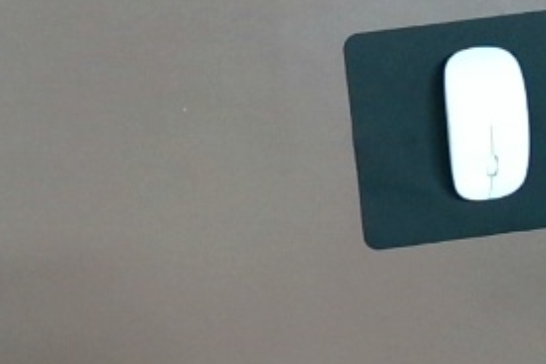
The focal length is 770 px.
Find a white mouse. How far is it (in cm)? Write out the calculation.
Pixel: (485, 91)
Endpoints: (481, 48), (494, 198)
Size in pixels = √((494 - 481)² + (198 - 48)²) = 151 px
Physical size ≈ 11.2 cm
Distance from the camera = focal length × physical size / size in pixels = 770 × 11.2 / 151 = 57.1 cm
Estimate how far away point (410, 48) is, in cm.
56.6
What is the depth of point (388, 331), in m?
0.593
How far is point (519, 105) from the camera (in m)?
0.564
